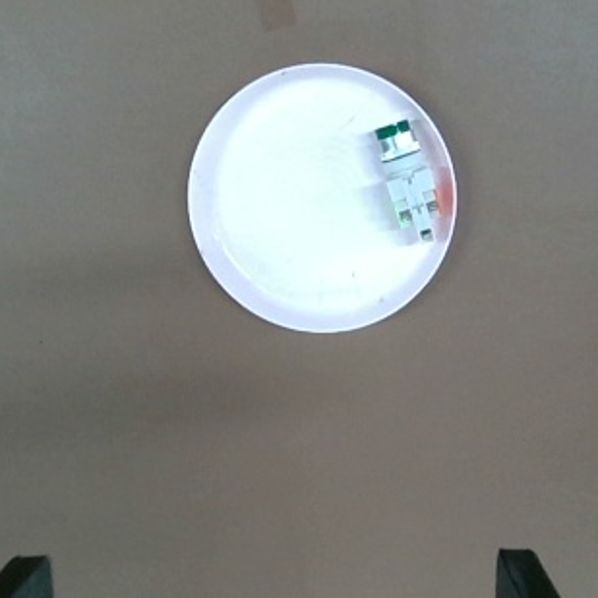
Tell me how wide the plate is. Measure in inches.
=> 7.2 inches
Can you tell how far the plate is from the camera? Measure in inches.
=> 21.0 inches
